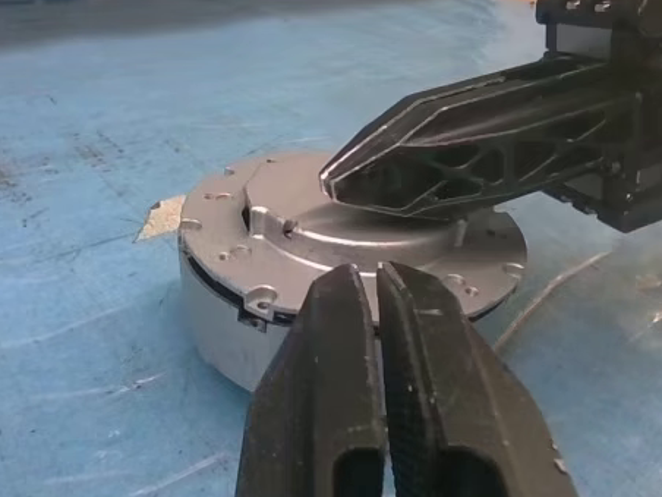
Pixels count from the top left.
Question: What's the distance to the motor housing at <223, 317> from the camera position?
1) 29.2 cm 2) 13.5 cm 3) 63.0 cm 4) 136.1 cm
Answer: 2

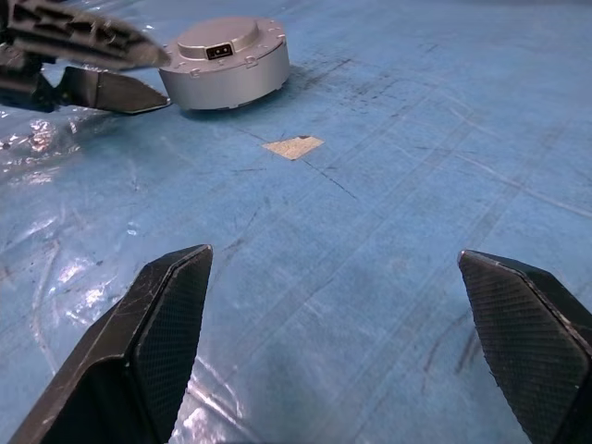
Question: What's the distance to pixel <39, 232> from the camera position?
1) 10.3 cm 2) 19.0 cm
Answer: 2

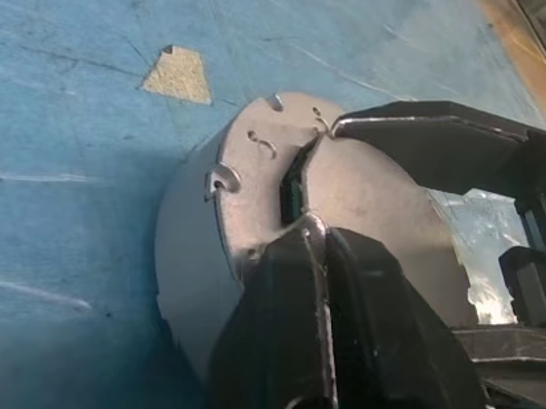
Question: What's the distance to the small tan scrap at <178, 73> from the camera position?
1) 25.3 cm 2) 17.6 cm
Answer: 2

